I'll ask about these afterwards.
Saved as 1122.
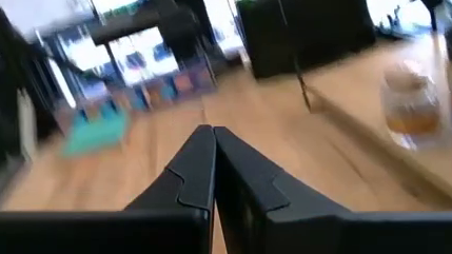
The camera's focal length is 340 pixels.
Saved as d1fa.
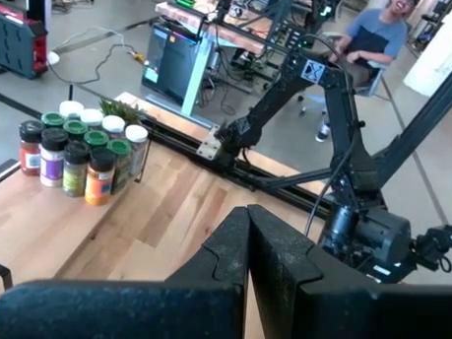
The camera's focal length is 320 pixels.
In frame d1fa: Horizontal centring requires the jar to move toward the right.
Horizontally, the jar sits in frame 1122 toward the right.
